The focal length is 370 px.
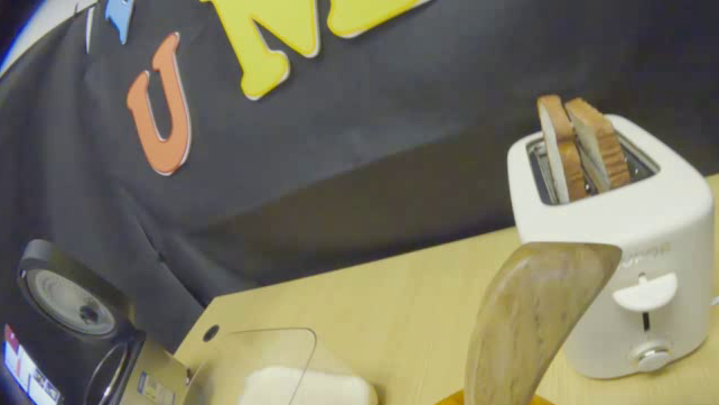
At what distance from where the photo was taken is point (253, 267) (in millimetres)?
871

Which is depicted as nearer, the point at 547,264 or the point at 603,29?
the point at 547,264

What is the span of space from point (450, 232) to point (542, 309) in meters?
0.49

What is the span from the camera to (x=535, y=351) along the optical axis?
0.238 feet

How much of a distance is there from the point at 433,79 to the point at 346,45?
129mm

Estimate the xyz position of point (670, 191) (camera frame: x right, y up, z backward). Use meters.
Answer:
(0.174, 0.015, -0.157)

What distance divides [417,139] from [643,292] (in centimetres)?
36.5

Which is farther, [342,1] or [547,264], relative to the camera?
[342,1]

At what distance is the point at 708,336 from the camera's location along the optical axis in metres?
0.19

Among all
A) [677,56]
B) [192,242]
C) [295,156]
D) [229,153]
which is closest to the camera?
[677,56]

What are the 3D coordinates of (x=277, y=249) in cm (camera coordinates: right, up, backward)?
(-18.0, -10.4, -77.3)

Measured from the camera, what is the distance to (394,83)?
0.44m

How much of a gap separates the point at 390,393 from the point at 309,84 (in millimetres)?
456

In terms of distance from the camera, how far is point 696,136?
0.32 metres

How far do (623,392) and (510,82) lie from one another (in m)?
0.38

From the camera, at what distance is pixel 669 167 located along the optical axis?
0.567 feet

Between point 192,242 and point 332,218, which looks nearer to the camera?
point 332,218

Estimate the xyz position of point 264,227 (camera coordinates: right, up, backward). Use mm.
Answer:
(-196, -48, -739)

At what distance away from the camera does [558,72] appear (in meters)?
0.35

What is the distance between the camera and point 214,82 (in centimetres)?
60.9

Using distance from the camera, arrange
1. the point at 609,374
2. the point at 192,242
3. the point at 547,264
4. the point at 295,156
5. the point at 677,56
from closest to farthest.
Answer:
the point at 547,264 → the point at 609,374 → the point at 677,56 → the point at 295,156 → the point at 192,242

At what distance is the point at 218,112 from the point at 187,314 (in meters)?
0.90

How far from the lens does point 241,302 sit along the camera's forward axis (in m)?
0.82
